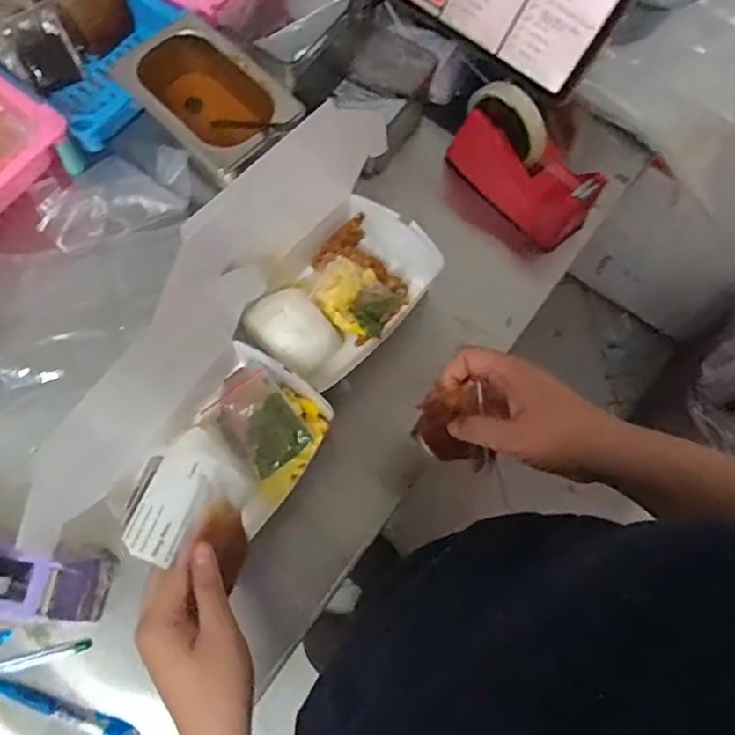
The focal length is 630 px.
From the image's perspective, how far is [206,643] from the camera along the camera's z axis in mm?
363

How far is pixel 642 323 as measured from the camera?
4.784ft

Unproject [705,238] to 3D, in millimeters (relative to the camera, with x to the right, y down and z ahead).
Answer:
(641, -253, 1275)

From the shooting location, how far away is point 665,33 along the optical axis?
26.86 inches

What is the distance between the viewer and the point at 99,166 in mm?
659

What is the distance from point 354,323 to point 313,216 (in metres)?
0.11

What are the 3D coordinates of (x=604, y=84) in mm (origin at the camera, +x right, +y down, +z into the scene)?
(253, -310, 702)

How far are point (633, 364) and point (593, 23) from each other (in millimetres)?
1023

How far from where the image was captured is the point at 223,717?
352 mm

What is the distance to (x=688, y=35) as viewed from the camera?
0.69 meters

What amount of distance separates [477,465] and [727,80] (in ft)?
1.77

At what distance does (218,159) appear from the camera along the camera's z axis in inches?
22.41

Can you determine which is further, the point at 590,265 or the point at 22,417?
the point at 590,265

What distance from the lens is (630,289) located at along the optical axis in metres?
1.44

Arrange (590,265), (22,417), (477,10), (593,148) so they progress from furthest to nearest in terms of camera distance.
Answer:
(590,265) → (593,148) → (477,10) → (22,417)

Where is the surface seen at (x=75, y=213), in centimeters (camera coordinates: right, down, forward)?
(-30.6, -16.1, 62.1)

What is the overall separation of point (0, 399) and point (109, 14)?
1.509 ft

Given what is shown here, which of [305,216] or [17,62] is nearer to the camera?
[305,216]

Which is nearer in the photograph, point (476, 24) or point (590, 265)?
point (476, 24)

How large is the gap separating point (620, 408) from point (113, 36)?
130.6cm

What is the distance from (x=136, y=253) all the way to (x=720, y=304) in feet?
3.85

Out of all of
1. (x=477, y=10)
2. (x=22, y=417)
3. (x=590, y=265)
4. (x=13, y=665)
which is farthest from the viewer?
(x=590, y=265)

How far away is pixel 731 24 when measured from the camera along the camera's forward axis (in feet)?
2.37
